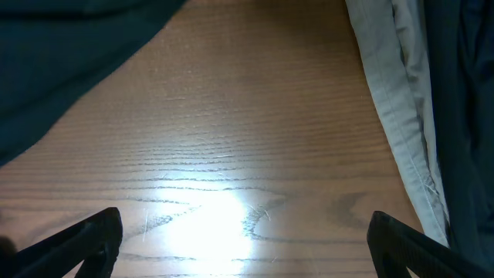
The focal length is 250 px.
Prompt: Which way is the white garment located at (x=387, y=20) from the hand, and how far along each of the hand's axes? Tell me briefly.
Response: It's 11.8 centimeters to the right, 7.4 centimeters up and 15.8 centimeters forward.

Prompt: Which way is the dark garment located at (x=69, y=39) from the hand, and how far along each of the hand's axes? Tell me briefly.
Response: It's 15.2 centimeters to the left, 5.9 centimeters up and 15.7 centimeters forward.

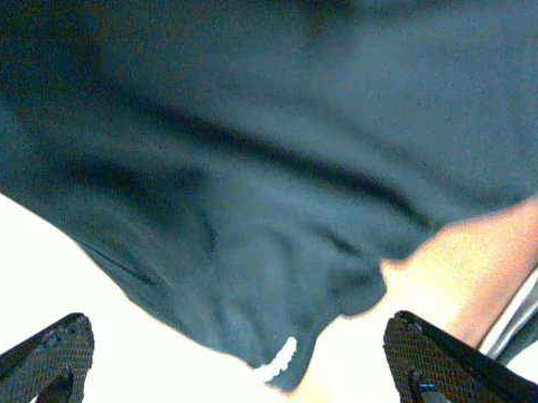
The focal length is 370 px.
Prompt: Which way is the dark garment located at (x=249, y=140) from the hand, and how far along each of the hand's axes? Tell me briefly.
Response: It's 0.5 centimeters to the right, 1.7 centimeters up and 11.5 centimeters forward.

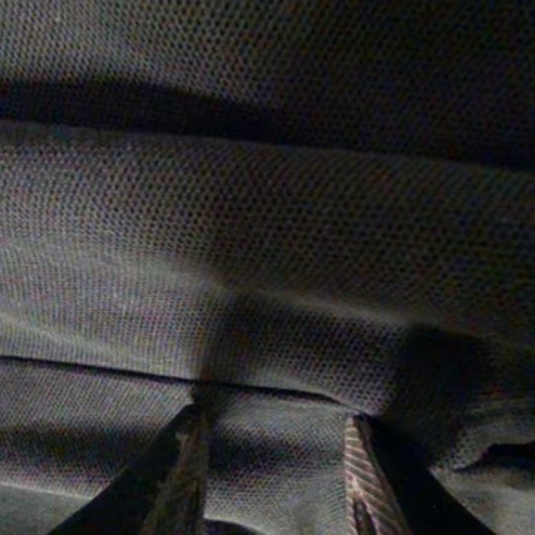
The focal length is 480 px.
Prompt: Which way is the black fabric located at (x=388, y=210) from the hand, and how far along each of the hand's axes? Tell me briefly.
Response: It's 1.4 centimeters to the right, 5.2 centimeters up and 1.4 centimeters back.

